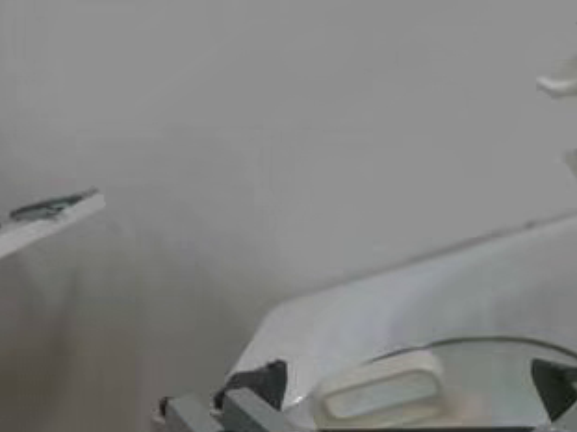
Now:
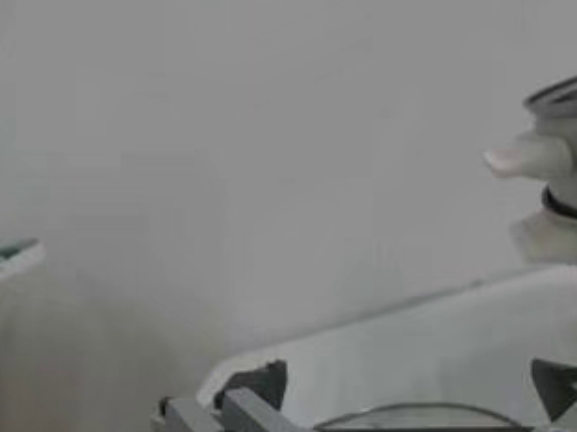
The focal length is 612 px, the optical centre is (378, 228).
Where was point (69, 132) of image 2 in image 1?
[122, 83]
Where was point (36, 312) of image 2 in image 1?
[100, 260]
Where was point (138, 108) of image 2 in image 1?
[187, 56]
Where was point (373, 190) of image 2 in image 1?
[423, 130]
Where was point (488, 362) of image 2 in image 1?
[543, 297]
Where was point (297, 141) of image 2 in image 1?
[345, 83]
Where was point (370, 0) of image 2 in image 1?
out of view
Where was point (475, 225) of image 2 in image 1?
[528, 164]
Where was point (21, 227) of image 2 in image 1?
[82, 178]
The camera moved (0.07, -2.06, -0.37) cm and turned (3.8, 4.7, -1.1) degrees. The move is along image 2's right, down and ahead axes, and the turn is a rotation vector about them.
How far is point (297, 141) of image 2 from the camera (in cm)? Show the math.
In image 1: (345, 83)
Lens distortion: small
Without the rotation = (345, 83) rotated by (-3.8, -4.7, 1.1) degrees = (297, 123)
Shift in y = 123 - 141 = -18 px
Pixels from centre = 123 - 228 = -105 px
Depth = (focal length * move down - pixels from centre * move ahead) / shift = (612 * (-2.06) - (-105) * (-0.37)) / (-18) = (-1260.72 - 38.85) / (-18) = -1299.57 / (-18) = 72.2 cm
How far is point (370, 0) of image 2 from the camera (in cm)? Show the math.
In image 1: out of view, so can't triangulate
Depth: about 68.1 cm
